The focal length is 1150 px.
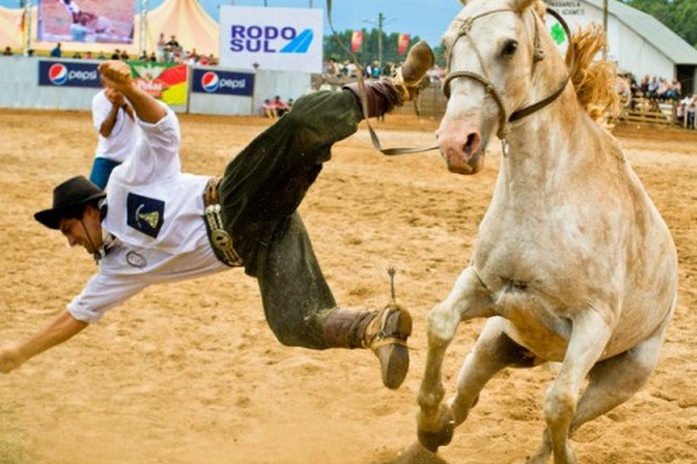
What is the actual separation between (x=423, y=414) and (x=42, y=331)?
1986mm

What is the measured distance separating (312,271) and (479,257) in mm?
1015

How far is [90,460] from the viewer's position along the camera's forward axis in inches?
252

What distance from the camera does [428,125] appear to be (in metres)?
36.9

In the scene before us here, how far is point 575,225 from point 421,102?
40493 mm

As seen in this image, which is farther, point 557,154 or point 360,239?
point 360,239

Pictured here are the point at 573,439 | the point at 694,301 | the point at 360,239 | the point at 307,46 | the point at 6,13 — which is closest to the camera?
the point at 573,439

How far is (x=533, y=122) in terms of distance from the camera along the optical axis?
502cm

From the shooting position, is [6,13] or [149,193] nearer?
[149,193]

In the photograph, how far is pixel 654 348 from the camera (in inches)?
234

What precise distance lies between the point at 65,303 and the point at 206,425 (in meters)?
3.50

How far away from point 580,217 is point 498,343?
97 cm

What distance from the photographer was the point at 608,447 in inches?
268

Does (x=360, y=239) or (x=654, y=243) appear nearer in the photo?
(x=654, y=243)

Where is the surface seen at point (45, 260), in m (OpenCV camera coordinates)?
(-3.13, 0.29, 11.94)

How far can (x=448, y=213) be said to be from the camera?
1511 cm

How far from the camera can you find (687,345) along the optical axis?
9051 millimetres

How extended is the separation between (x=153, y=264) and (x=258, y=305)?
4.55m

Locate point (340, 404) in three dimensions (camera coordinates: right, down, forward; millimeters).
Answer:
(-50, 1144, 7639)

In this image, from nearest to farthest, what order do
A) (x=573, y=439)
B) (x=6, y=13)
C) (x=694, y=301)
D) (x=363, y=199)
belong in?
(x=573, y=439) < (x=694, y=301) < (x=363, y=199) < (x=6, y=13)

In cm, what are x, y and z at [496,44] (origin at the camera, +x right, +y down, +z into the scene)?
(61, -77, 469)

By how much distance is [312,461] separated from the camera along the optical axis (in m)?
6.58

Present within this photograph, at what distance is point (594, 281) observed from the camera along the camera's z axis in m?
5.04
